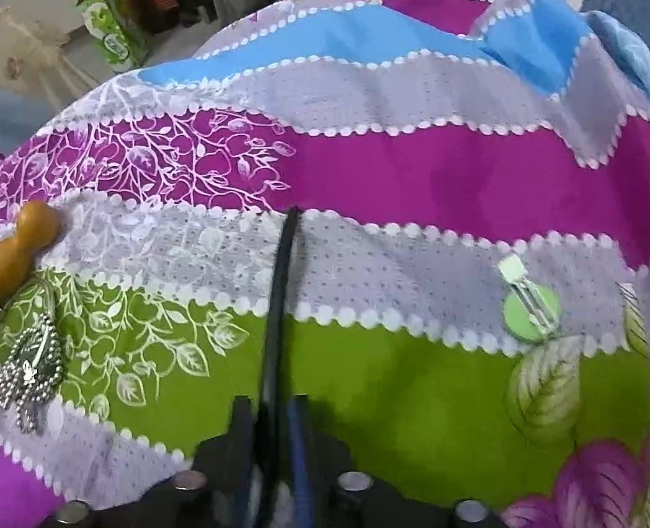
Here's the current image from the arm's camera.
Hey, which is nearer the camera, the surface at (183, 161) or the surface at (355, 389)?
surface at (355, 389)

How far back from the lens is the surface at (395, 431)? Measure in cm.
12.1

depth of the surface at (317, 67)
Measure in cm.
21.3

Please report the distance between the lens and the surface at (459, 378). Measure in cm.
12.9

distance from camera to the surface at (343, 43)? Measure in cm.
21.8

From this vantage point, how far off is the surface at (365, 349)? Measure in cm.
13.5

